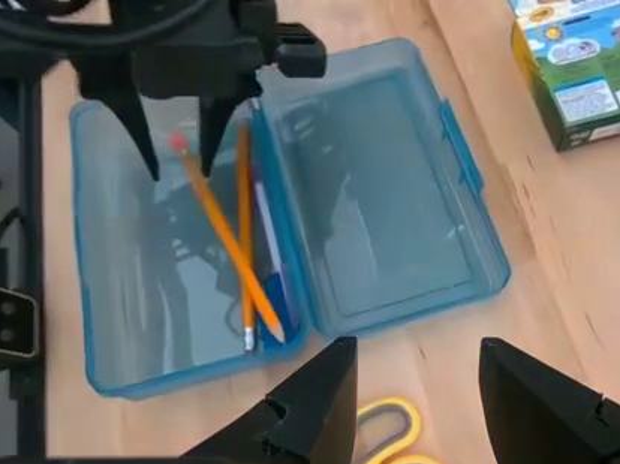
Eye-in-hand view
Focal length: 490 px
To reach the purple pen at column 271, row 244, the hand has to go left.
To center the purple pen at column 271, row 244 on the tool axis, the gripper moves 8.3 cm to the left and 4.3 cm down.
